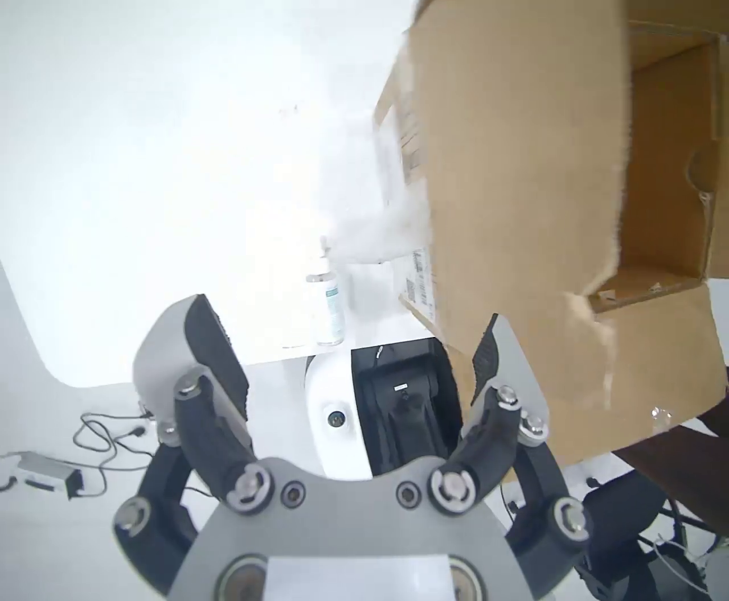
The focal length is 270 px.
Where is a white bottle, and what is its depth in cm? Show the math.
Position in the image: (327, 313)
Endpoints: (319, 252), (331, 345)
Size in the image = √((331 − 319)² + (345 − 252)²) = 94 px
Physical size ≈ 12.0 cm
Distance from the camera = focal length × physical size ÷ size in the image = 270 × 12.0 ÷ 94 = 34.5 cm
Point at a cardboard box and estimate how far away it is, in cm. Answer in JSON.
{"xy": [560, 136], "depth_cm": 10.9}
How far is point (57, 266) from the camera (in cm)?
32.6
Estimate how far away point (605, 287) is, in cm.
26.5
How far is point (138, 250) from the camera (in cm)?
33.4
